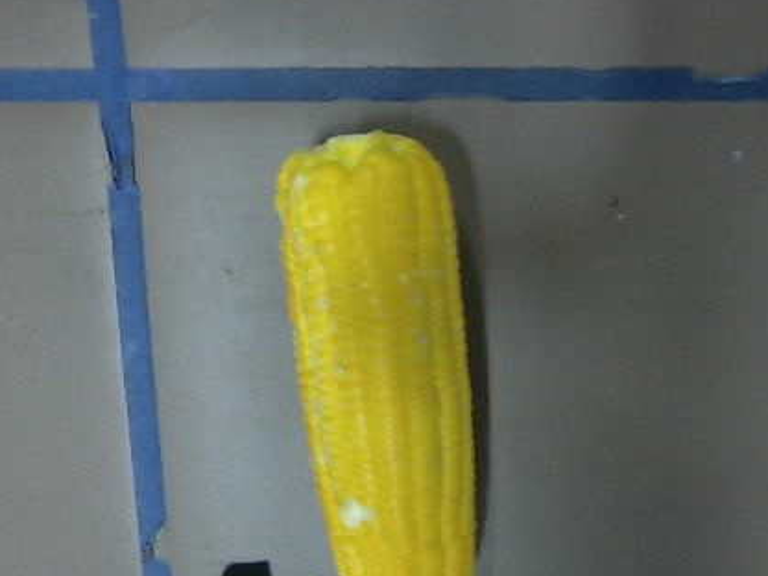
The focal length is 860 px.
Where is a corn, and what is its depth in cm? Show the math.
Location: (372, 264)
Opposite edges: (309, 433), (470, 413)
Size in the image = sqrt((470 - 309)^2 + (433 - 413)^2) = 162 px
Real size ≈ 4.7 cm
Distance from the camera = focal length * real size / size in the image = 860 * 4.7 / 162 = 25.0 cm
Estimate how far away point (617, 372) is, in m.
0.279
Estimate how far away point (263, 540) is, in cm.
29.4
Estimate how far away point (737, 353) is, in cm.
27.8
